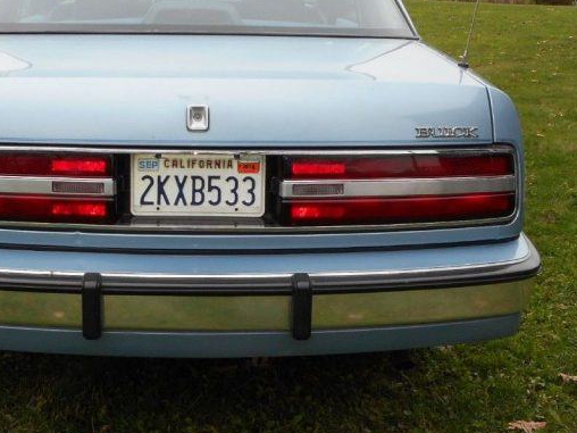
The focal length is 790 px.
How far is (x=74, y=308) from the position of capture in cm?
200

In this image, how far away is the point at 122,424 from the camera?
2.70 m

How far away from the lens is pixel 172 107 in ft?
6.57

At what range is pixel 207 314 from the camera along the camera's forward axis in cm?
204

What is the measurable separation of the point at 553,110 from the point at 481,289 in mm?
6255

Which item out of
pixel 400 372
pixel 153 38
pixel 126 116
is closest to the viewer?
pixel 126 116

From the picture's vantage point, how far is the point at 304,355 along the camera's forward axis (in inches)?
84.9

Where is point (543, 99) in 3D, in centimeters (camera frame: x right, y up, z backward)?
(264, 124, -863)

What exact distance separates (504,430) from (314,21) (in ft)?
5.29

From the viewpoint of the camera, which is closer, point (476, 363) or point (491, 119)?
point (491, 119)

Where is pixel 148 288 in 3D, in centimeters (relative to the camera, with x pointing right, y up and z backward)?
(-36, -18, -200)

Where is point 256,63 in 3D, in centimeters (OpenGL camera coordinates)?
(-10, 46, -233)

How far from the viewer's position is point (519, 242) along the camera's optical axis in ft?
7.93

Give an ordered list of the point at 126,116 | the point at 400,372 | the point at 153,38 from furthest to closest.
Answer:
the point at 400,372 → the point at 153,38 → the point at 126,116

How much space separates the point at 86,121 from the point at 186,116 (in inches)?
10.2

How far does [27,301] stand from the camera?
2.00m

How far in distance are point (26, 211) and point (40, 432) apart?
953 mm

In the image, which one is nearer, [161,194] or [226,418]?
[161,194]

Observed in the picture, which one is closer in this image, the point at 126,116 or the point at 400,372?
the point at 126,116

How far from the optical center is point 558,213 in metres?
5.17

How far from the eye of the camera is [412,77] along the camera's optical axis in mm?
2303

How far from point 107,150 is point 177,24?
3.19 feet

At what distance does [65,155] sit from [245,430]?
1229 millimetres
